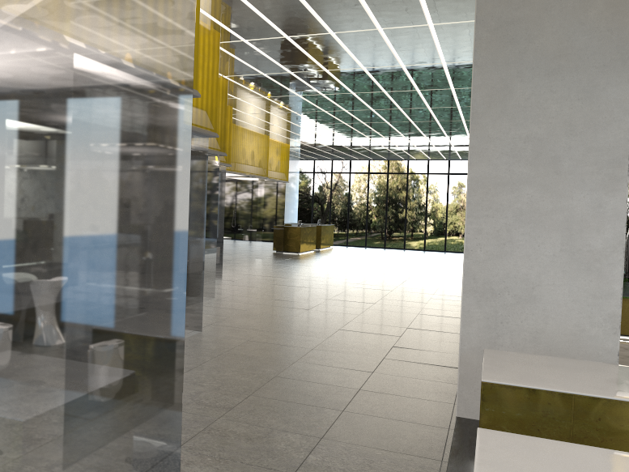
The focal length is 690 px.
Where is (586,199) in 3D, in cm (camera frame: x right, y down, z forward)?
(297, -42, 908)

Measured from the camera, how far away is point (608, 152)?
29.6 feet

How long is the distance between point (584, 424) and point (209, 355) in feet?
21.7

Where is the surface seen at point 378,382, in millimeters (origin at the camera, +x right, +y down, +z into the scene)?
(865, 2150, 10841)

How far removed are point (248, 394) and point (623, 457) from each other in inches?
216

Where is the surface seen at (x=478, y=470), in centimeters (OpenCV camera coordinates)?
(82, 125, 409)

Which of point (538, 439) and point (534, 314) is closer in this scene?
point (538, 439)

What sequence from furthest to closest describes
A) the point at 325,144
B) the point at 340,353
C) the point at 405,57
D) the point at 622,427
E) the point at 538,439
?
the point at 325,144, the point at 405,57, the point at 340,353, the point at 622,427, the point at 538,439

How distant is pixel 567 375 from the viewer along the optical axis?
684 cm

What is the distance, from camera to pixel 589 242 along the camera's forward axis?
909 cm

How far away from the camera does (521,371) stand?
22.5ft

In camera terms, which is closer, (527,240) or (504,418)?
(504,418)

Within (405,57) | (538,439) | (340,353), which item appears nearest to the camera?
(538,439)

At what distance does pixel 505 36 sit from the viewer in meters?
9.20

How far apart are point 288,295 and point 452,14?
9955mm

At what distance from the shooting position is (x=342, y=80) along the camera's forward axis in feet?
62.3

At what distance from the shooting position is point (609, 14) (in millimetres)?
8974

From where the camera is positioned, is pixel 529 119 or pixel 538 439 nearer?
pixel 538 439

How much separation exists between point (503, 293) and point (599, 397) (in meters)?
3.17

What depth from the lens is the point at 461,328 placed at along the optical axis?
9409 millimetres

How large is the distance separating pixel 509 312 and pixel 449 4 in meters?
5.49

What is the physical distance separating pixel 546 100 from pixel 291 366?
205 inches

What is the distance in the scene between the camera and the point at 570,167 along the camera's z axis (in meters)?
9.10
